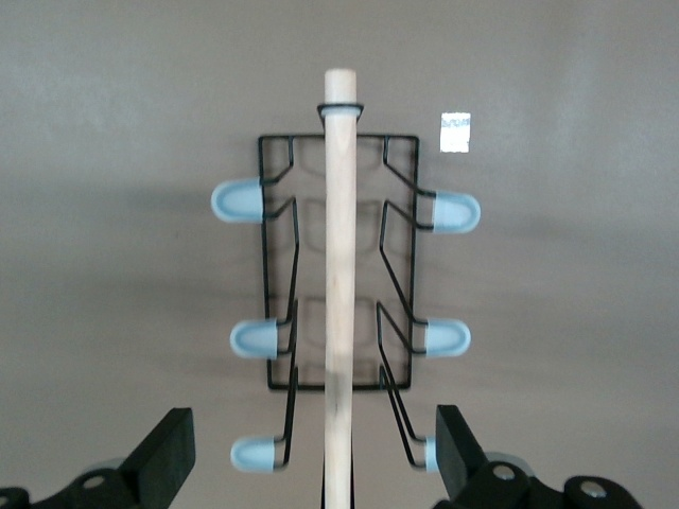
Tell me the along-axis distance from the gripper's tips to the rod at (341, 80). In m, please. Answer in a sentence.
Counting only the direction the gripper points, the rod at (341, 80) is ahead of the jaw tips by 0.015 m.

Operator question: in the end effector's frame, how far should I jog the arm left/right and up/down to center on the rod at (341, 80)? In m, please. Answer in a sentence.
It's 0.010 m right and 0.135 m up in the gripper's frame.

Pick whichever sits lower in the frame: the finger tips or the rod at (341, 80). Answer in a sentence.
The finger tips are lower in the frame.

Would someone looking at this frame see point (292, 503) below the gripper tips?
Yes.

